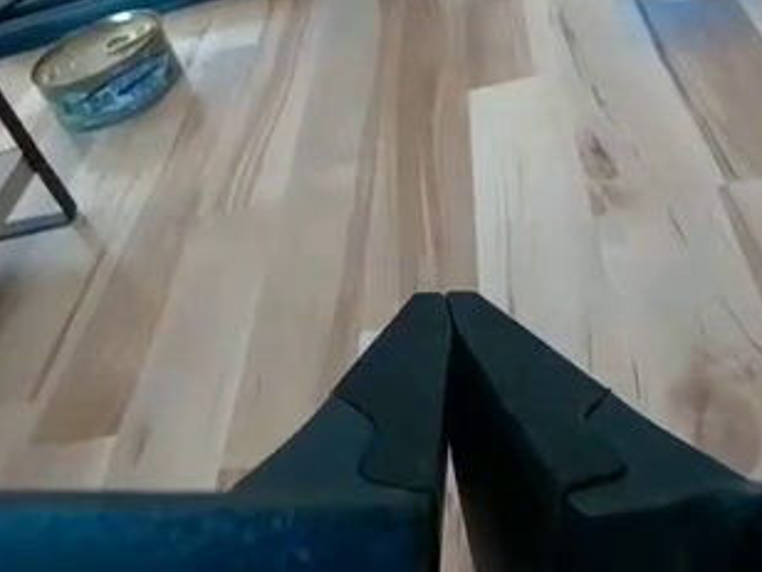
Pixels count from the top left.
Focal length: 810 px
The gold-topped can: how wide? 7.7 centimeters.
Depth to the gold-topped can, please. 46.9 centimeters.
